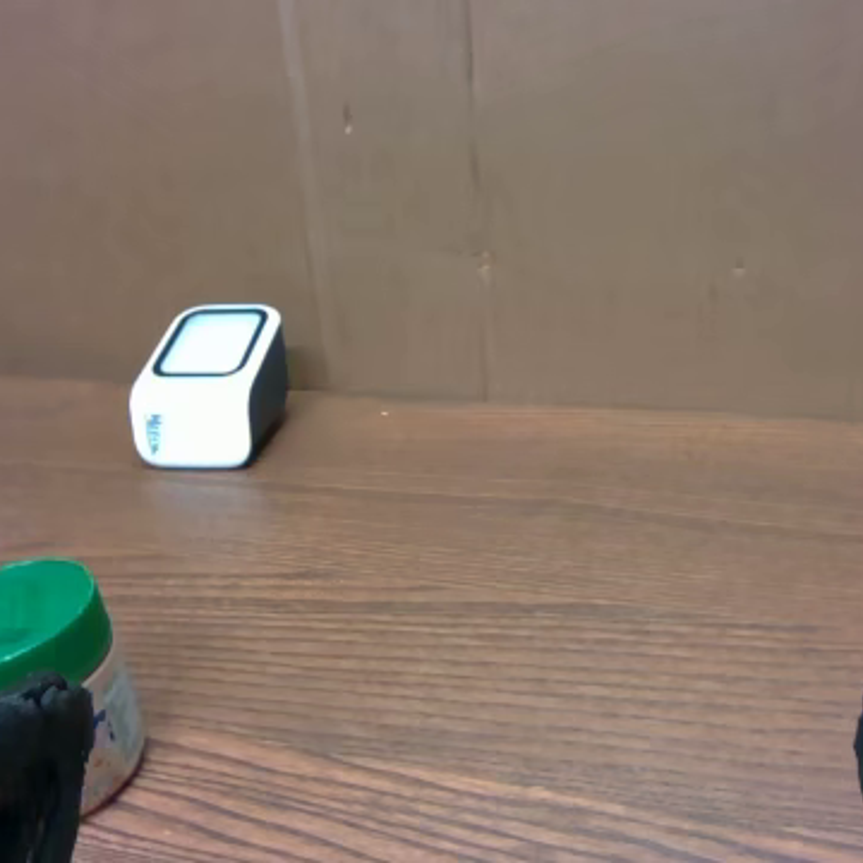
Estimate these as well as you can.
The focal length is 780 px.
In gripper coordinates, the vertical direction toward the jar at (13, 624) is down.
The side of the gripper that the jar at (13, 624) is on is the left.
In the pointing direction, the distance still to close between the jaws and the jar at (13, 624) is 5.9 inches.
